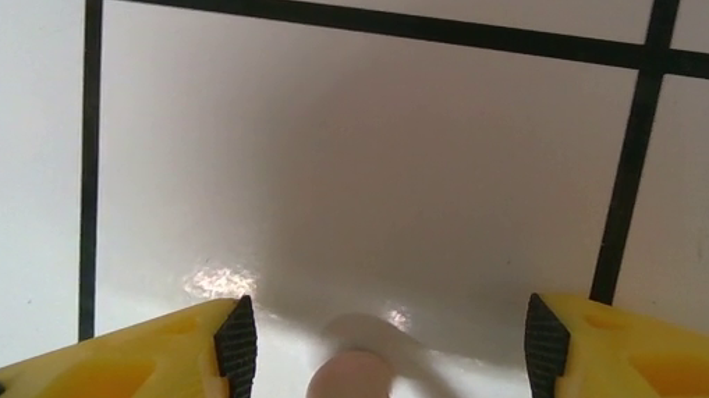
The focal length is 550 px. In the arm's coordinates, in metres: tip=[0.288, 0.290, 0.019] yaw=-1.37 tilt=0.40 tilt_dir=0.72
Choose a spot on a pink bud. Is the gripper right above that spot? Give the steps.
Pink bud: at (357, 395)
Spot straight below the gripper: (398, 303)
Gap right in the picture ≈ -0.008 m
Gap up in the picture ≈ -0.018 m
Picture right, in the arm's axes = (cos(yaw), sin(yaw)) = (cos(-1.37), sin(-1.37)) = (0.199, -0.980)
Picture up, in the arm's axes = (-sin(yaw), cos(yaw)) = (0.980, 0.199)
Move = gap right * picture right + gap up * picture up = -0.008 * (0.199, -0.980) + (-0.018) * (0.980, 0.199) = (-0.019, 0.004) m
Target = tip + move = (0.288, 0.290) + (-0.019, 0.004) = (0.269, 0.294) m
Distance to move = sqrt((-0.019)^2 + 0.004^2) = 0.019 m
Lined up (within 0.02 m)? 0.019 < 0.02, so yes
